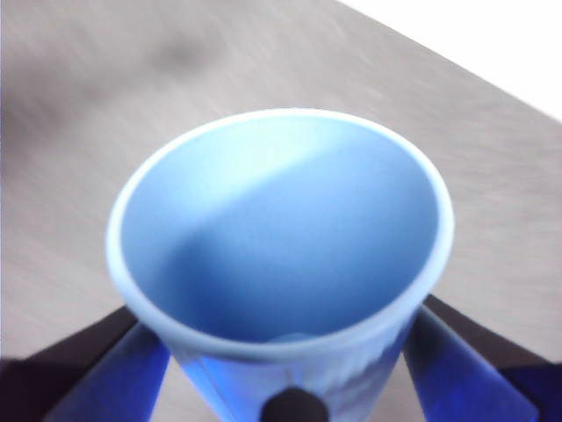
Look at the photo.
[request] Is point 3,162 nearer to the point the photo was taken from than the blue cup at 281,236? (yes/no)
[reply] No.
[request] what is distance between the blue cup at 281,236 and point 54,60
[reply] 15.7in.
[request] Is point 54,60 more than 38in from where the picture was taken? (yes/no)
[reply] No.
